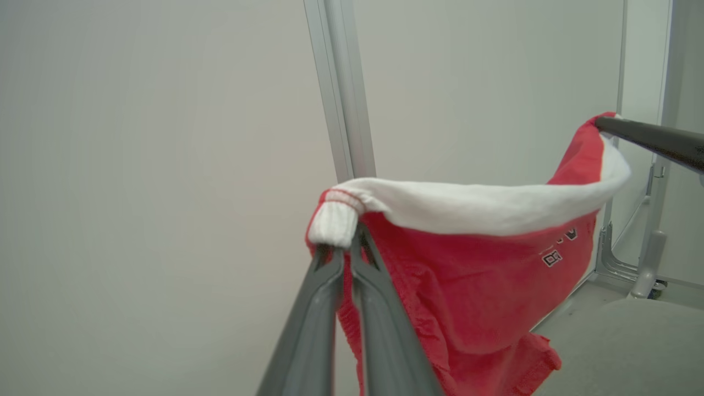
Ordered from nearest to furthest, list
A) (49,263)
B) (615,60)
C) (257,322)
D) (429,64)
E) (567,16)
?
(49,263) < (257,322) < (429,64) < (567,16) < (615,60)

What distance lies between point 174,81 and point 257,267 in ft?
0.644

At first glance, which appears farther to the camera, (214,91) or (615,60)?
(615,60)

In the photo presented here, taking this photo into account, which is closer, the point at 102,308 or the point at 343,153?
the point at 102,308

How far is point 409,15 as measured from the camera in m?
0.369

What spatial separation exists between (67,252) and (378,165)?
1.082 ft

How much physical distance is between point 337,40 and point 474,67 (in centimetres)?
25.1

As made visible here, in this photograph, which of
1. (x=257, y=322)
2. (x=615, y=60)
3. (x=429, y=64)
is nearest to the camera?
(x=257, y=322)

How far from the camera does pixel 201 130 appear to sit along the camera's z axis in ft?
0.813

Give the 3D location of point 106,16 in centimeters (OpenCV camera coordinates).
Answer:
(-19.5, -14.1, 20.5)

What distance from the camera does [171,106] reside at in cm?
23.1

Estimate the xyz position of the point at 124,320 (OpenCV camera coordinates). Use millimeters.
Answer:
(-198, 112, 231)

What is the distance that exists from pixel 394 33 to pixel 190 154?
29.3 centimetres

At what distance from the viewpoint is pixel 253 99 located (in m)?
0.271

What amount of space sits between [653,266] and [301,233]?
1148 millimetres

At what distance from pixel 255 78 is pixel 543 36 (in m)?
0.596

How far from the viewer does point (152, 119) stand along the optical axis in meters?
0.224

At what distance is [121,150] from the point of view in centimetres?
21.5

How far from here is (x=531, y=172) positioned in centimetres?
60.0

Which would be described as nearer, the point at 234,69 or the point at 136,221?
the point at 136,221

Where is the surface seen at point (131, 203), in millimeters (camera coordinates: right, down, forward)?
(-184, 9, 224)

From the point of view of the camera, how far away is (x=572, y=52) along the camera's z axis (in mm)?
614

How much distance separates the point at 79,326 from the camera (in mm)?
213
